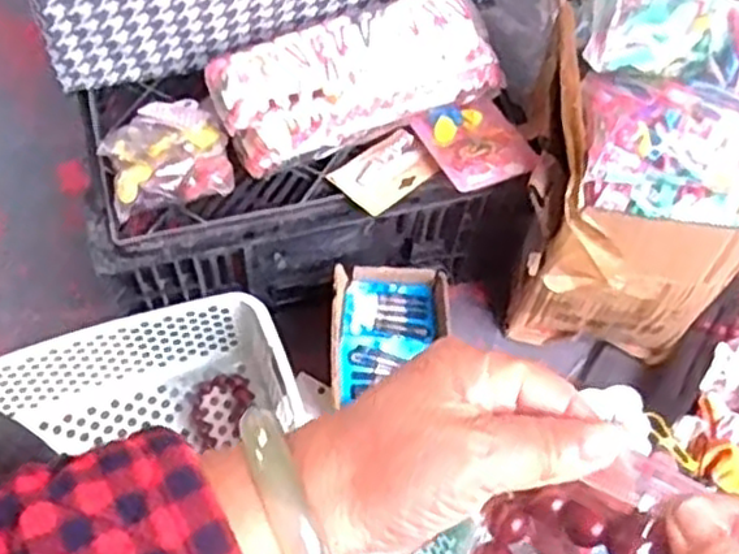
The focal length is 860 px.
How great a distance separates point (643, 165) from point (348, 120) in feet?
0.753

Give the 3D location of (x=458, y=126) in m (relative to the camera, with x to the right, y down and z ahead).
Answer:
(0.077, -0.130, 0.741)

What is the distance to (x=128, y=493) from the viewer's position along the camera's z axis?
263 mm

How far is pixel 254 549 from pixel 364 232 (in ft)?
1.696

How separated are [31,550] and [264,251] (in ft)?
1.666

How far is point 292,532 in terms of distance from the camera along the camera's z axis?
0.269m

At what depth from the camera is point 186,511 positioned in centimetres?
26.0

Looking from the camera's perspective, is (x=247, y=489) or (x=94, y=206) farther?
(x=94, y=206)

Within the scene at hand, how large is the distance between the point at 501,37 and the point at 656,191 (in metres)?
0.494

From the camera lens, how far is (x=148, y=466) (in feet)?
0.886

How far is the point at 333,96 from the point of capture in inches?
26.73

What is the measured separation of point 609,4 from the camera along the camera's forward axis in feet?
2.176

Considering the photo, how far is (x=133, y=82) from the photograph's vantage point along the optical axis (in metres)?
0.755

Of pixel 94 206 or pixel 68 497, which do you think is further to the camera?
pixel 94 206

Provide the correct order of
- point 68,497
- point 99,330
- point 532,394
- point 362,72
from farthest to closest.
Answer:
point 99,330 > point 362,72 > point 532,394 > point 68,497

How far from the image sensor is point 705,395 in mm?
828

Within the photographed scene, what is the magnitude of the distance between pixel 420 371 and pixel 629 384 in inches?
24.01

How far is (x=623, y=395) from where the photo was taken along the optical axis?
81.4cm

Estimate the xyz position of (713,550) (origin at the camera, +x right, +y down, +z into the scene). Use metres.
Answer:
(0.107, 0.085, 0.269)

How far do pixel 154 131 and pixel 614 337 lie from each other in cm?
47.3

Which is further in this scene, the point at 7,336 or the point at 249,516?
the point at 7,336

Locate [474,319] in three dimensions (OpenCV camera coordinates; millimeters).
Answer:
(108, 44, 886)

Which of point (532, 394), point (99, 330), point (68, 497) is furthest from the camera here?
point (99, 330)
